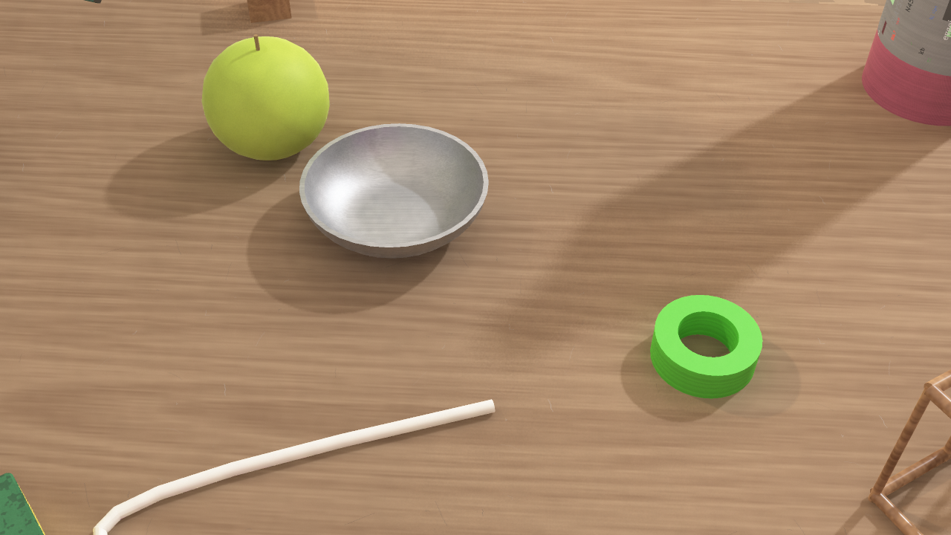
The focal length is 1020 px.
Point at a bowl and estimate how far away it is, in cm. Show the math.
Location: (394, 189)
Endpoints: (300, 196), (487, 185)
Size in the image = sqrt((487 - 300)**2 + (196 - 185)**2) = 187 px
Physical size ~ 11.1 cm
Depth = focal length * physical size / size in the image = 1020 * 11.1 / 187 = 60.5 cm
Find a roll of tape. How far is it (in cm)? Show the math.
Location: (699, 368)
Endpoints: (654, 331), (756, 362)
Size in the image = sqrt((756 - 654)**2 + (362 - 331)**2) = 107 px
Physical size ~ 5.4 cm
Depth = focal length * physical size / size in the image = 1020 * 5.4 / 107 = 51.5 cm
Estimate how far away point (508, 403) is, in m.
0.53
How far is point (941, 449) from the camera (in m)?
0.51
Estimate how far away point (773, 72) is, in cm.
74.3
